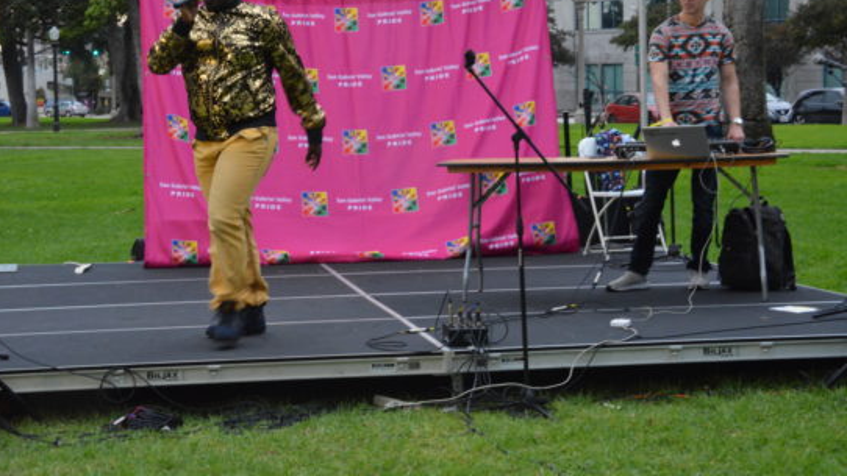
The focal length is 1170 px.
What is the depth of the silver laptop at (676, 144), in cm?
667.2
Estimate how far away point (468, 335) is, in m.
5.742
